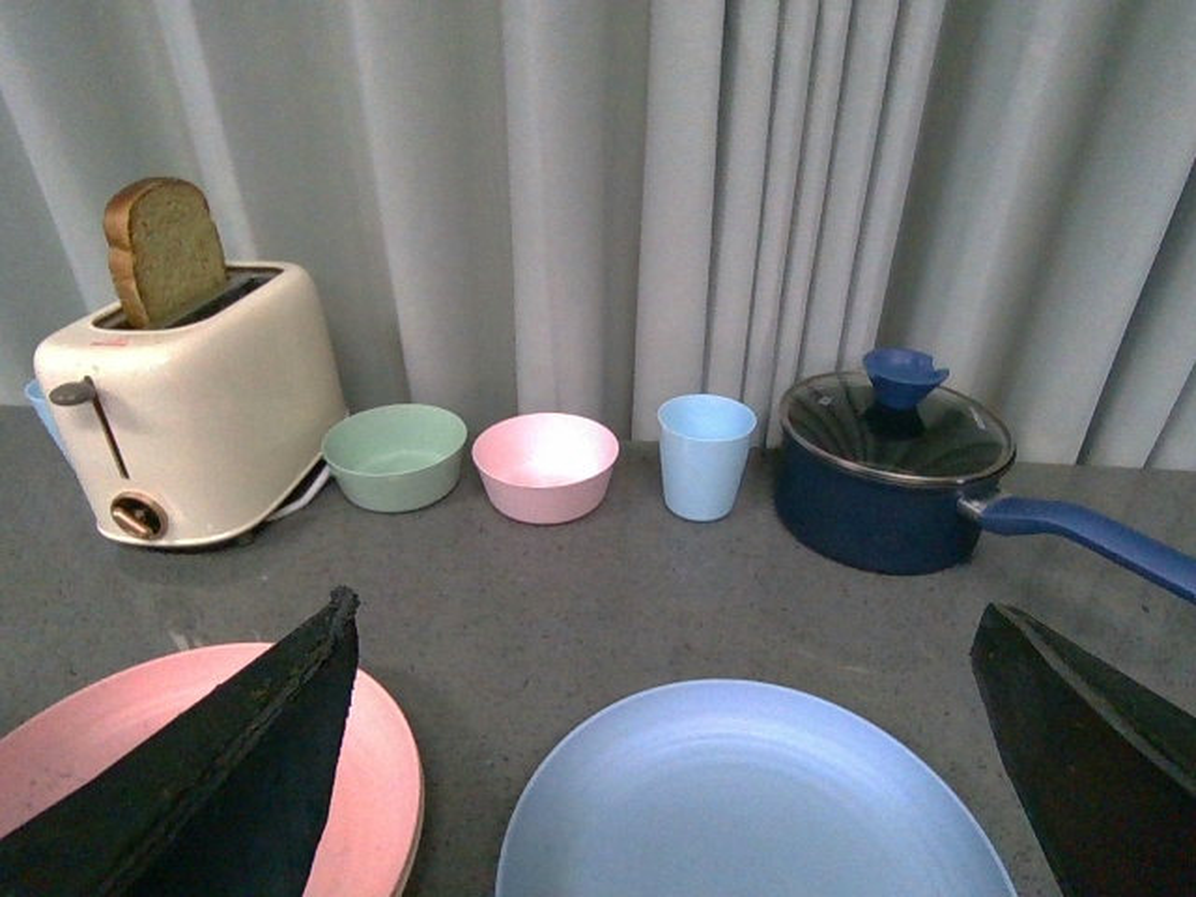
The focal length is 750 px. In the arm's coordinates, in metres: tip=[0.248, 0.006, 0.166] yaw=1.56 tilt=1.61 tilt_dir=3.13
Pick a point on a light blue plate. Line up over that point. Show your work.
Light blue plate: at (748, 804)
Where the gripper would land: below the image
Error right in the image ~ 0.060 m
Error up in the image ~ 0.170 m
Image right, in the arm's axes = (cos(yaw), sin(yaw)) = (cos(1.56), sin(1.56)) = (0.011, 1.000)
Image up, in the arm's axes = (-sin(yaw), cos(yaw)) = (-1.000, 0.011)
Move = error right * image right + error up * image up = 0.060 * (0.011, 1.000) + 0.170 * (-1.000, 0.011) = (-0.169, 0.062) m
Target = tip + move = (0.248, 0.006) + (-0.169, 0.062) = (0.079, 0.068) m
Distance to move = sqrt((-0.169)**2 + 0.062**2) = 0.180 m
Lined up to begin with (within 0.02 m)? 0.180 >= 0.02, so no
